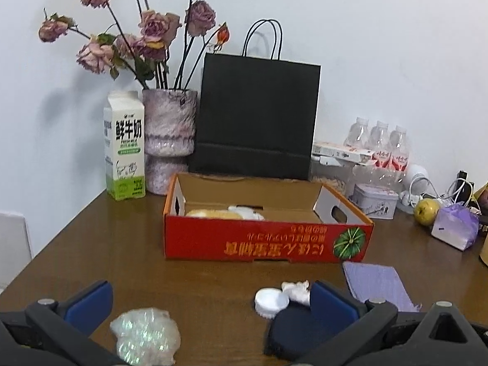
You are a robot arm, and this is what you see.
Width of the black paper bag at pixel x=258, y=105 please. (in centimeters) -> 25 cm
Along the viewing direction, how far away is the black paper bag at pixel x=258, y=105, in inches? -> 24 in
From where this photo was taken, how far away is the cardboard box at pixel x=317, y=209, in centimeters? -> 65 cm
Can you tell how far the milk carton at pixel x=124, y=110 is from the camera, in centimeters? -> 59 cm
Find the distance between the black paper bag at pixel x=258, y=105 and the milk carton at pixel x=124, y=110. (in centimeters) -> 28 cm
